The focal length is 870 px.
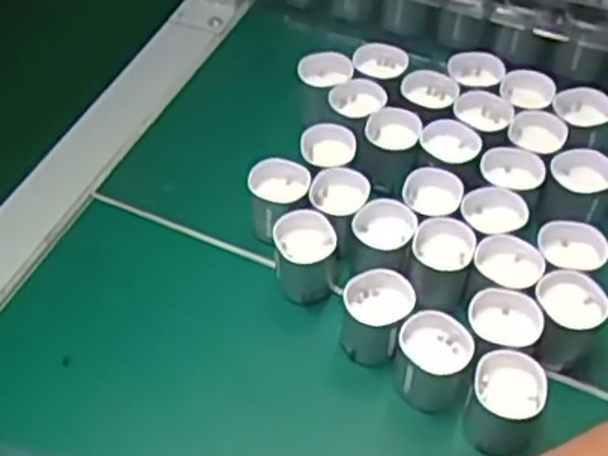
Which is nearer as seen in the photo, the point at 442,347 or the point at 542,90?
the point at 442,347

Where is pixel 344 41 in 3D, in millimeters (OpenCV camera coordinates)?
(26, -120, 560)

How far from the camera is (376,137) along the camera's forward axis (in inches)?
18.66

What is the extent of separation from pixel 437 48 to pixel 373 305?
0.21 meters

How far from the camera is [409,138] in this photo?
474mm

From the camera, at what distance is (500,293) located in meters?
0.39

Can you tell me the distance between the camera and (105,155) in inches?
23.83

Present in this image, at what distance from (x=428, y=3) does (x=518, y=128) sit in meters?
0.11

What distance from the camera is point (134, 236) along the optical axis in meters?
0.46

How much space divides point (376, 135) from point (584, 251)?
0.12m

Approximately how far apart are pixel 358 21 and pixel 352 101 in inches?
4.09

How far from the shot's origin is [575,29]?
512mm

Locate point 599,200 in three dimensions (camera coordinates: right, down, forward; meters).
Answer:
(0.143, -0.014, 0.435)

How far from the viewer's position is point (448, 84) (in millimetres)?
484

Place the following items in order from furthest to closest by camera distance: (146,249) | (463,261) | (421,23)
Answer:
(421,23) → (146,249) → (463,261)

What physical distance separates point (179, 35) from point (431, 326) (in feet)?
0.93

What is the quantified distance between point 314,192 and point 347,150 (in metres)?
0.04

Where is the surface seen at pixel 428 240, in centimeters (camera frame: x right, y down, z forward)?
(5.9, 0.6, 41.8)

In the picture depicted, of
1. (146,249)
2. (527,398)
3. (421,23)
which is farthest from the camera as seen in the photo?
(421,23)

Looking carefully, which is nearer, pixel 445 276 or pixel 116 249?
pixel 445 276

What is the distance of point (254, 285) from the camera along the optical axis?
0.44 meters

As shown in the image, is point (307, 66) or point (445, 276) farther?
point (307, 66)

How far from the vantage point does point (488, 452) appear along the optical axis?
378 mm
